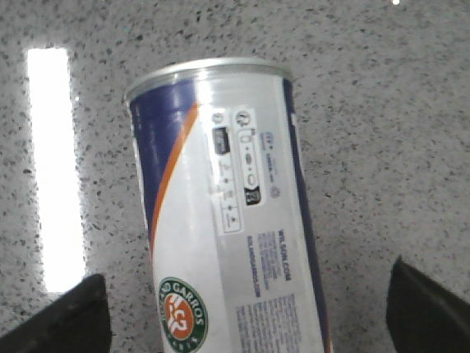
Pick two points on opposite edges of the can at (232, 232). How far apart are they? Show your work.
Physical span ≈ 6.7 cm
Edge pixels: (149, 245), (310, 220)
Span in pixels = √((310 - 149)² + (245 - 220)²) = 163 px
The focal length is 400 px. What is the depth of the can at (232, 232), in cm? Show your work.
Depth = focal length · physical span / span in pixels = 400 · 6.7 / 163 = 16.4 cm
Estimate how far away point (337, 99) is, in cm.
24.2
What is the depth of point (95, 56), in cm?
21.3
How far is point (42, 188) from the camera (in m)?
0.204
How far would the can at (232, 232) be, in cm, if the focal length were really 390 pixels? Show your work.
Depth = focal length · physical span / span in pixels = 390 · 6.7 / 163 = 16.0 cm
